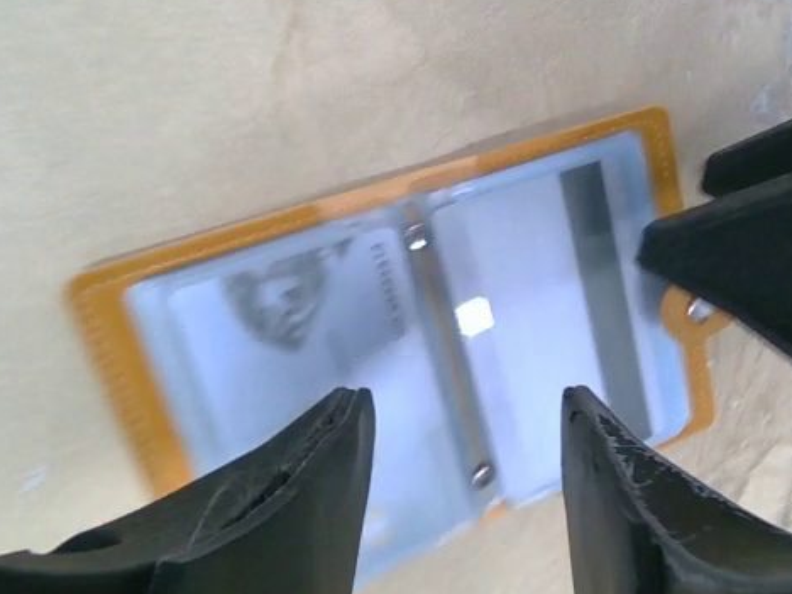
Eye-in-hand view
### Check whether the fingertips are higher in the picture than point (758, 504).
yes

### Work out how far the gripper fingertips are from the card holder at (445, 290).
1.7in

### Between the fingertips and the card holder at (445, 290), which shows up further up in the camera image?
the card holder at (445, 290)

